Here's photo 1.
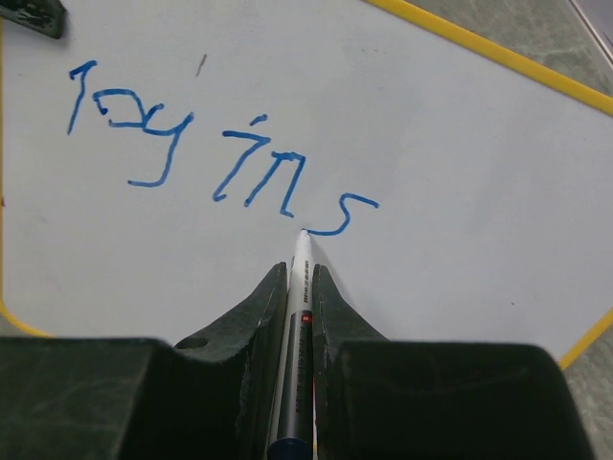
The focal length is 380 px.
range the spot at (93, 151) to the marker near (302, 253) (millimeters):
130
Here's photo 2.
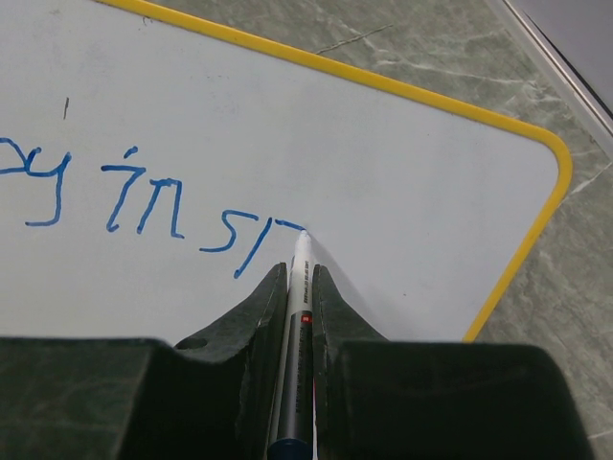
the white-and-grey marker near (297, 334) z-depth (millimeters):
111
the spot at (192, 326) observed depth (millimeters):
235
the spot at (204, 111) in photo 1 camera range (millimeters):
189
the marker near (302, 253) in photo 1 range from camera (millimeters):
173
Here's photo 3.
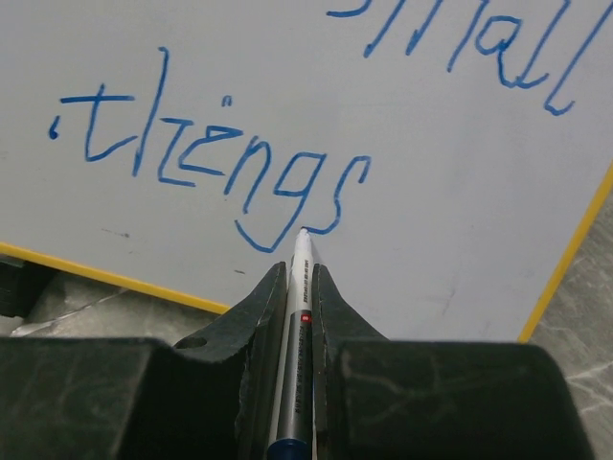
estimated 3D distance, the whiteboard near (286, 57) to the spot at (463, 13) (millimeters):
86
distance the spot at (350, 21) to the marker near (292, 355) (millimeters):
152
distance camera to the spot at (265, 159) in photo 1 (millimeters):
195
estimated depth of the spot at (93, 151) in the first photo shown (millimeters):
203
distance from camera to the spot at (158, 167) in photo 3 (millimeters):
192
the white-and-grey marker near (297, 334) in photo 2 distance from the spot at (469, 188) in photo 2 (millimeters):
125
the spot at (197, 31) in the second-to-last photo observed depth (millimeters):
168
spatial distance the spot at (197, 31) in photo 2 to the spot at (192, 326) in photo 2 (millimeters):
166
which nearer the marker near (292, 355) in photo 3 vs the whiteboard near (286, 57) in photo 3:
marker
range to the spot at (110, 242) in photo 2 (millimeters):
218
